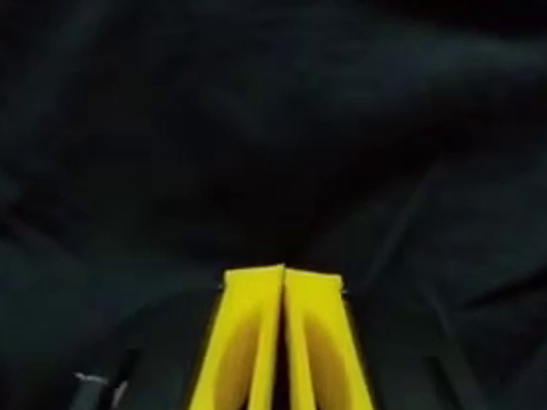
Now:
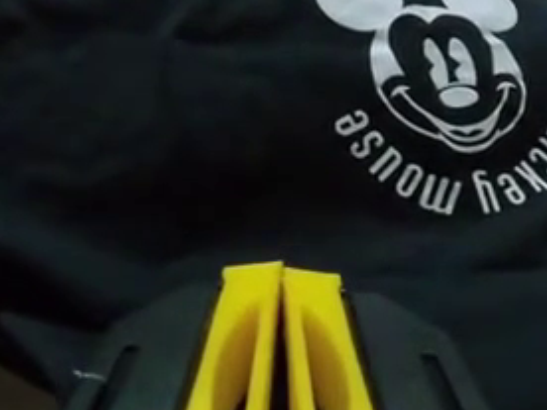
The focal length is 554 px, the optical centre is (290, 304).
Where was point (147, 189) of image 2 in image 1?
out of view
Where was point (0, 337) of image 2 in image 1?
out of view
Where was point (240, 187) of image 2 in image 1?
out of view
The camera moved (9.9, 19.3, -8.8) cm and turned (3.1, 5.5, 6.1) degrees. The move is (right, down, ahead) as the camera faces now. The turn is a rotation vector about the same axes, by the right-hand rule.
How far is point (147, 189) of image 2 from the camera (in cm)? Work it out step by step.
Same point in image 1: out of view, so can't triangulate
Depth ≈ 24.4 cm
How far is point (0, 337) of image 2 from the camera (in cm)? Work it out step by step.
Same point in image 1: out of view, so can't triangulate
Depth ≈ 23.9 cm
